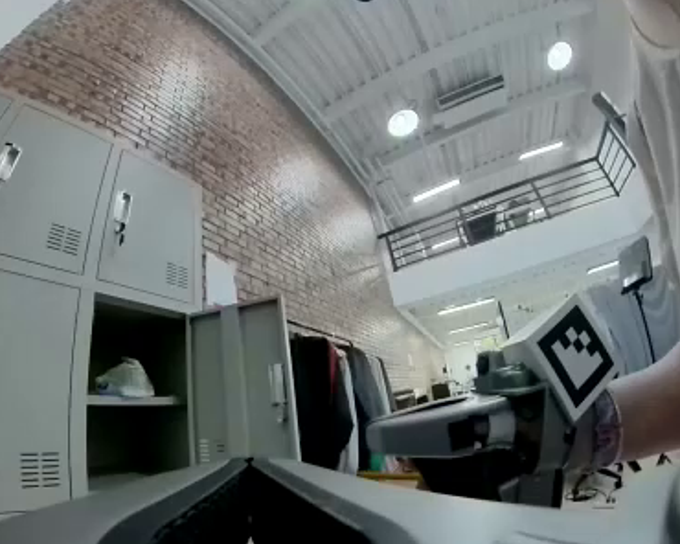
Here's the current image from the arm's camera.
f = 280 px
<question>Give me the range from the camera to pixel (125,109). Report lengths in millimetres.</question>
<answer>approximately 1127mm</answer>
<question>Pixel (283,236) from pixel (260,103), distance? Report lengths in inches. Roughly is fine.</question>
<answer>approximately 67in</answer>
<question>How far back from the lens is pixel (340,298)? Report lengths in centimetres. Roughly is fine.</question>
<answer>approximately 274cm</answer>
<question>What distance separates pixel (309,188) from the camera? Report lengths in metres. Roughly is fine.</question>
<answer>approximately 3.05m</answer>
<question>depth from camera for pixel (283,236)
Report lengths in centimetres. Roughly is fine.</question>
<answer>approximately 215cm</answer>
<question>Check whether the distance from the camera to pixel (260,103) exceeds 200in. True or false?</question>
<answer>false</answer>
